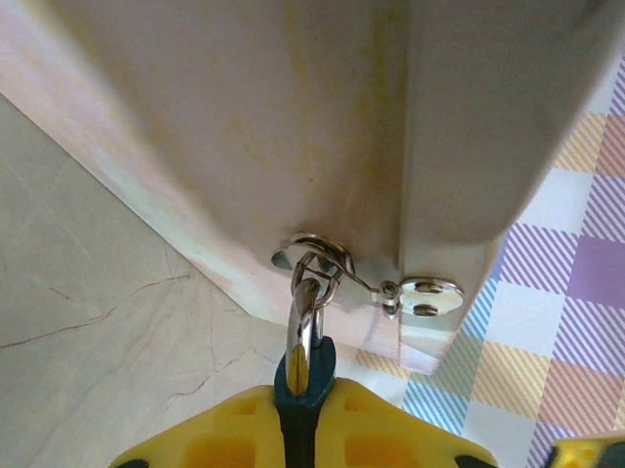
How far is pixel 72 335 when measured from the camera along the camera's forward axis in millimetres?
101

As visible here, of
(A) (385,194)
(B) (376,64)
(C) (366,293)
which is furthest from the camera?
(C) (366,293)

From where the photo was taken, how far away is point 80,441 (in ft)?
0.364

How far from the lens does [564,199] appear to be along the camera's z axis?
63.0 cm

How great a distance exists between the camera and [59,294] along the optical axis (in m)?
0.094

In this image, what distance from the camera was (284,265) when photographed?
0.333 ft

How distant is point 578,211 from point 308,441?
0.666 m

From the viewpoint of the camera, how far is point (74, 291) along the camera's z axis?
99 millimetres

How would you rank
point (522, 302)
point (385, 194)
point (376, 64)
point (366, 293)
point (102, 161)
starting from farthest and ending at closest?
point (522, 302)
point (366, 293)
point (102, 161)
point (385, 194)
point (376, 64)

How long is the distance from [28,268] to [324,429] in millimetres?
67

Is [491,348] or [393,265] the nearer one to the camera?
[393,265]

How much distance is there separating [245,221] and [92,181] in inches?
1.45

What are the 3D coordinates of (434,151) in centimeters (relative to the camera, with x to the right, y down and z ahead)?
(1.5, -1.0, 5.5)

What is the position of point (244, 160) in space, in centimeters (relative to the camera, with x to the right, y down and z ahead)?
(-1.1, -1.2, 7.3)

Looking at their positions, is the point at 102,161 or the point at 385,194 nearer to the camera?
the point at 385,194

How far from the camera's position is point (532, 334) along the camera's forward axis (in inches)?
24.30

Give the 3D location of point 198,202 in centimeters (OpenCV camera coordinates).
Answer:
(-2.5, -0.7, 9.3)

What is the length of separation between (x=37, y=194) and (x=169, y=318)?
65 millimetres

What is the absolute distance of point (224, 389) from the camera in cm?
19.4

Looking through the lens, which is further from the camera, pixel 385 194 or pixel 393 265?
pixel 393 265

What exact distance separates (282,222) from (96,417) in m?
0.079

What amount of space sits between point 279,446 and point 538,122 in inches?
2.20

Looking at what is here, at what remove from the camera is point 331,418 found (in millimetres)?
74
